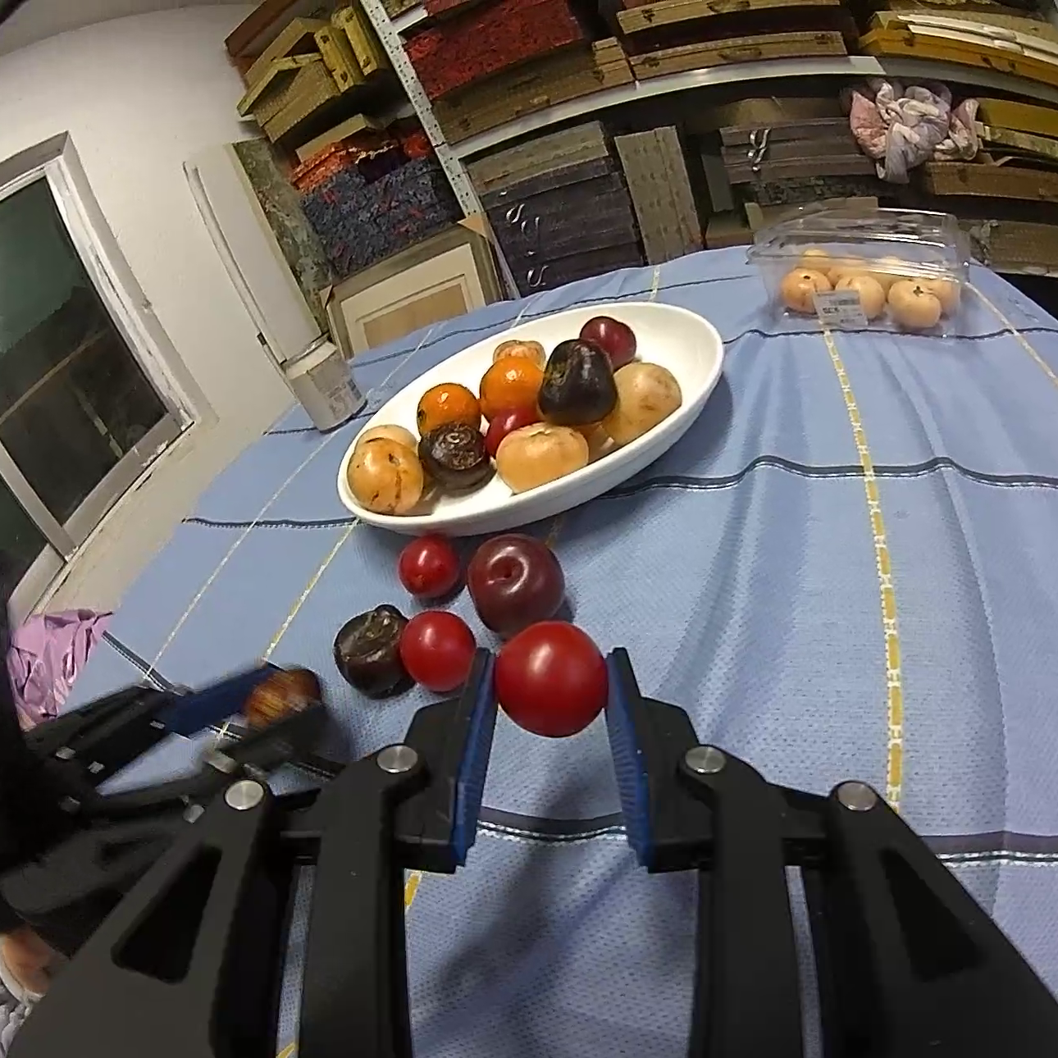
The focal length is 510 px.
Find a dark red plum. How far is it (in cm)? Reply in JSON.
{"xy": [516, 585], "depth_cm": 18.6}
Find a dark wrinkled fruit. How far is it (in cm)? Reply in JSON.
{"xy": [372, 653], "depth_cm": 20.1}
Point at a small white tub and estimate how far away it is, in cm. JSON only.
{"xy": [323, 390], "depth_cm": 47.7}
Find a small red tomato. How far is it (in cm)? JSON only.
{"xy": [438, 650], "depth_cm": 18.7}
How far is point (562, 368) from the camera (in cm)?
23.7
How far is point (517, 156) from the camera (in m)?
1.062
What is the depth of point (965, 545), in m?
0.152
